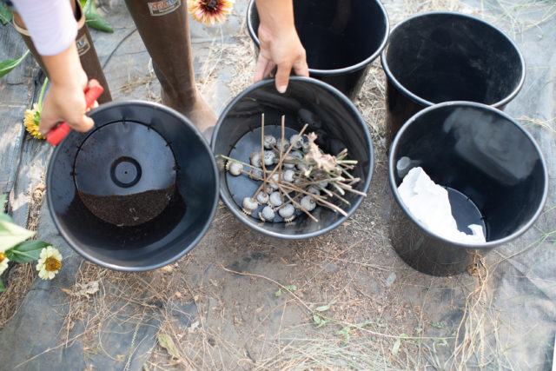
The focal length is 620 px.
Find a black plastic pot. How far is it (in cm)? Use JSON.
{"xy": [470, 180], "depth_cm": 120.0}
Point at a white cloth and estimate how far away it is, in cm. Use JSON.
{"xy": [434, 208], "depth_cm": 114.5}
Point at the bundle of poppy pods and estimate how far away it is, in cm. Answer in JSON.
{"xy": [294, 176], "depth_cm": 114.0}
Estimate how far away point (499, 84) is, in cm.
120.1
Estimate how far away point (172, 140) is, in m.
1.101
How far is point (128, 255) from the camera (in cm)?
103.3
